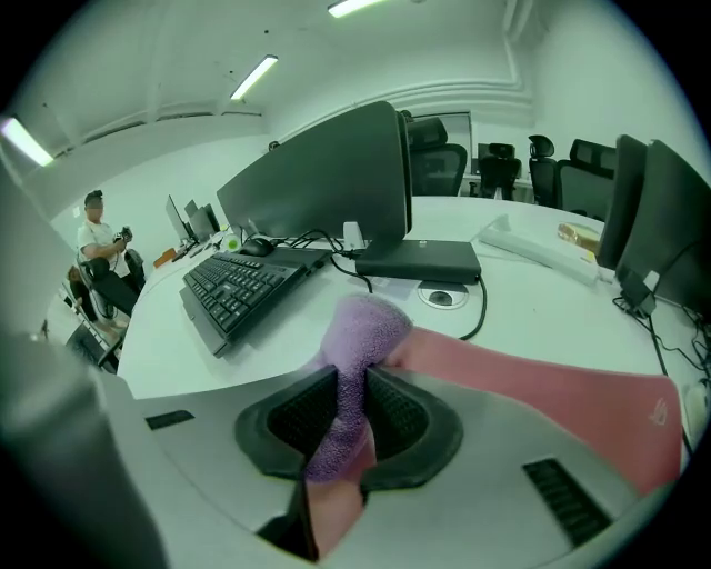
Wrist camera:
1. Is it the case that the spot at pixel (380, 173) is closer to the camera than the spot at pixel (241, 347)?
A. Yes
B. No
B
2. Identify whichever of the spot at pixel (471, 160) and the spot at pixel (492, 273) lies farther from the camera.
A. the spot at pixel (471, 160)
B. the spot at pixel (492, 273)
A
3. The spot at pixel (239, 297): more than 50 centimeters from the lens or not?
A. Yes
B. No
B
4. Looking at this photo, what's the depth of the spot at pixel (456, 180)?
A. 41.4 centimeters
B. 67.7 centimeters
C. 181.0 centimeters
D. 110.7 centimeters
B
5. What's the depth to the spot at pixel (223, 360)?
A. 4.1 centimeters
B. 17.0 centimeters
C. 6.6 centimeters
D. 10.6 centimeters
B
